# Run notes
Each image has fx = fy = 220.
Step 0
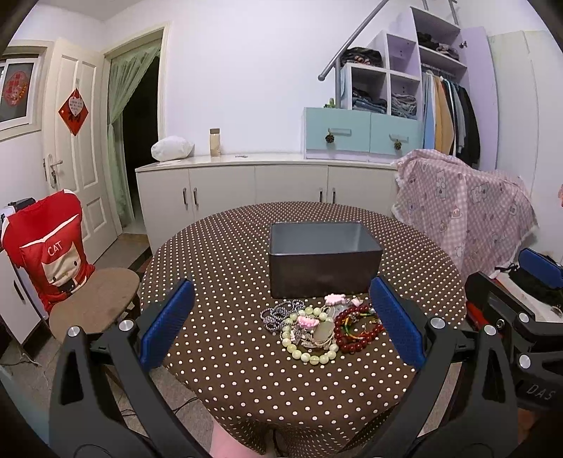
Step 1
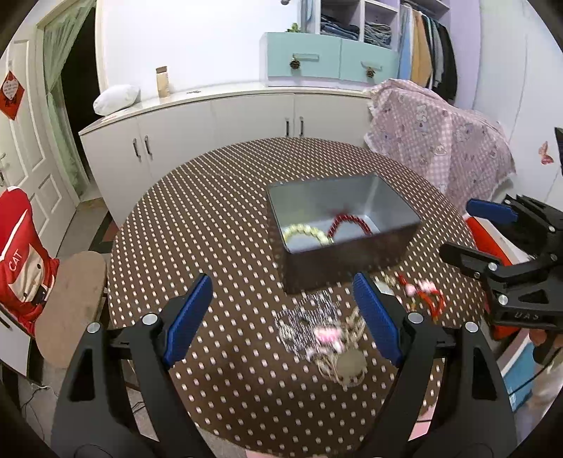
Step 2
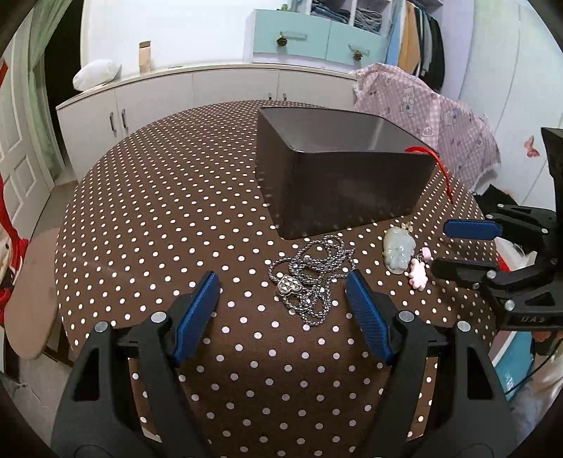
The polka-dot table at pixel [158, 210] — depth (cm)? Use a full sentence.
The polka-dot table at pixel [158, 210] appears at a camera distance of 15.8 cm.
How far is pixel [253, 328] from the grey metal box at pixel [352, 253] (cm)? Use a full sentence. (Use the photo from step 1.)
The 3D distance between pixel [253, 328] and the grey metal box at pixel [352, 253] comes to 10.8 cm.
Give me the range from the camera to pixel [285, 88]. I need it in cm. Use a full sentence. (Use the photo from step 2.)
The camera is separated from pixel [285, 88] by 85.3 cm.
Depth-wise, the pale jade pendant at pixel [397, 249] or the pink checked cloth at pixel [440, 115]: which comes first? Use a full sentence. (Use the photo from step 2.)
The pale jade pendant at pixel [397, 249] and the pink checked cloth at pixel [440, 115] differ in depth, and the closer of them is the pale jade pendant.
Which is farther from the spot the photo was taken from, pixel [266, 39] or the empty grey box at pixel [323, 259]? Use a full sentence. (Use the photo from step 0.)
Depth comparison of pixel [266, 39] and the empty grey box at pixel [323, 259]: the farther is pixel [266, 39].
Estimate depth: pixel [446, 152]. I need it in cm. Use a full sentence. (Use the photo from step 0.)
Pixel [446, 152] has a depth from the camera of 98.1 cm.
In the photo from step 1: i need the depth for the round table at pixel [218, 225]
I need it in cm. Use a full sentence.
Looking through the camera, the round table at pixel [218, 225] is about 27.1 cm away.
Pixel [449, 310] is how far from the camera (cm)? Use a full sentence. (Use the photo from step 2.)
Measured from the camera, pixel [449, 310] is 11.4 cm away.
